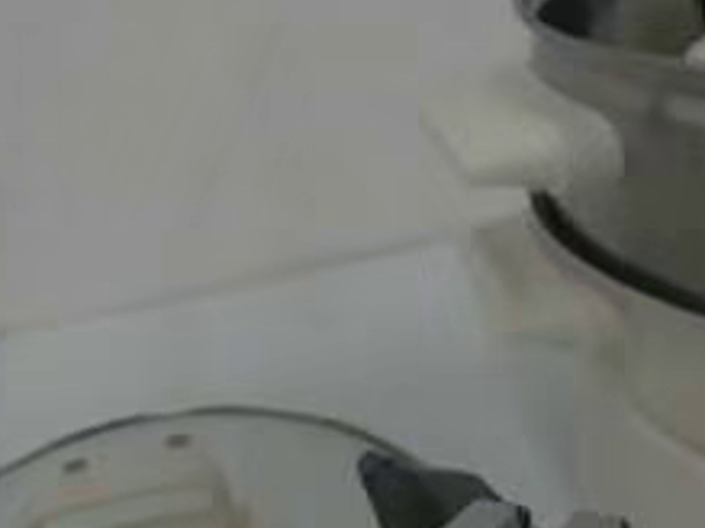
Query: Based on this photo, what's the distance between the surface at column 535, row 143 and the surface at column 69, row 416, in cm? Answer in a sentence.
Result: The distance separating the surface at column 535, row 143 and the surface at column 69, row 416 is roughly 35.2 cm.
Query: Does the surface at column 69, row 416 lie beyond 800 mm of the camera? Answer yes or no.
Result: No
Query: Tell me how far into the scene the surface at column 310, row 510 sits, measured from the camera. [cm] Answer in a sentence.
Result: The surface at column 310, row 510 appears at a camera distance of 49.0 cm.
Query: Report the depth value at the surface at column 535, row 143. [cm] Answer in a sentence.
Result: The distance from the camera to the surface at column 535, row 143 is 32.9 cm.
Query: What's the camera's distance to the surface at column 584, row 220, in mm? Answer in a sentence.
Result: In this image, the depth of the surface at column 584, row 220 is roughly 354 mm.
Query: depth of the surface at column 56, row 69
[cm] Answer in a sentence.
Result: The camera sees the surface at column 56, row 69 at a depth of 61.8 cm.
